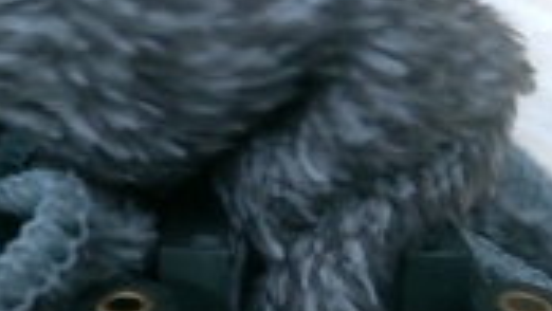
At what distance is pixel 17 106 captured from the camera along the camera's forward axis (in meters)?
0.071

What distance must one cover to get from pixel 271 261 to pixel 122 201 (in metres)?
0.019

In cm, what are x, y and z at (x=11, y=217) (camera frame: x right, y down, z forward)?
(-3.2, 0.7, 8.1)

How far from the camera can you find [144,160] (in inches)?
2.98

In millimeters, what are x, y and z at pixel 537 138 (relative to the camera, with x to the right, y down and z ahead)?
(47, -3, 129)

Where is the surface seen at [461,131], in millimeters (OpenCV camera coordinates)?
(21, -3, 81)

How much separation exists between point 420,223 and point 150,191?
32 mm

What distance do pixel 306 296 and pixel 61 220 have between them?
28 mm

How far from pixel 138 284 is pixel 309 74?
3.0cm

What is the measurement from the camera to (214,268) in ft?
0.251

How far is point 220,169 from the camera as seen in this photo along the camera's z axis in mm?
81

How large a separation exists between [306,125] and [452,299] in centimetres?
2.5

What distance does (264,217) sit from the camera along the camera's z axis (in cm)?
8.0

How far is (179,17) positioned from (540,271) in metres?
0.061

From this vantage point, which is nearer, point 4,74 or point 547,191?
point 4,74

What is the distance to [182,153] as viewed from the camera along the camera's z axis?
7.7 centimetres

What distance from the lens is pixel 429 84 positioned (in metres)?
0.077

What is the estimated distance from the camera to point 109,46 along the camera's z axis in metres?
0.068

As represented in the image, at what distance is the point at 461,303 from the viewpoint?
0.076 metres
